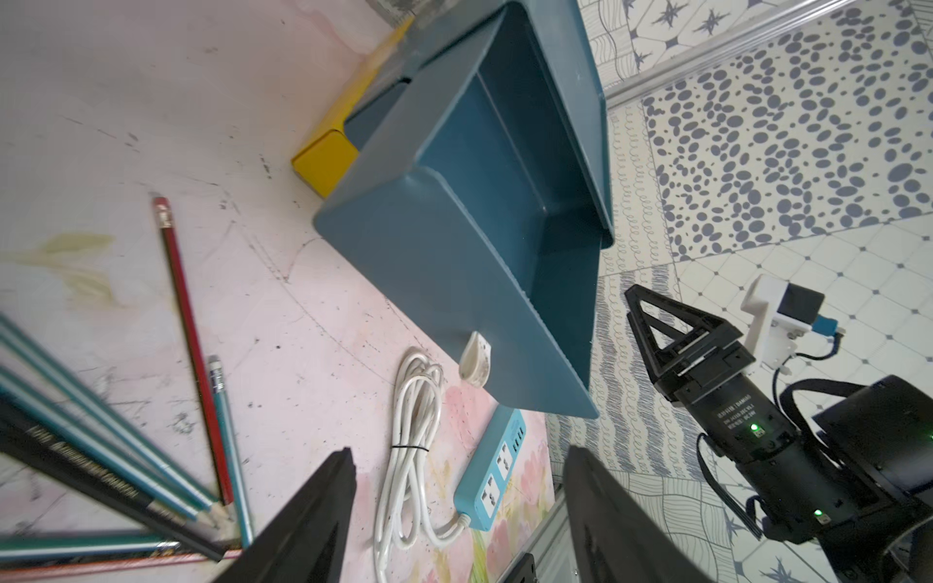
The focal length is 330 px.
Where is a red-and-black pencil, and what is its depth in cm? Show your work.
Location: (163, 211)
Opposite edges: (160, 197), (231, 501)
Apparent span = sqrt((231 - 160)**2 + (501 - 197)**2) = 312 px
Physical span ~ 19.2 cm
Depth = focal length * physical span / apparent span = 330 * 19.2 / 312 = 20.3 cm
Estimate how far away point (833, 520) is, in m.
0.24
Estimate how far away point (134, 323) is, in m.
0.20
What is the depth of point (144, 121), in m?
0.21
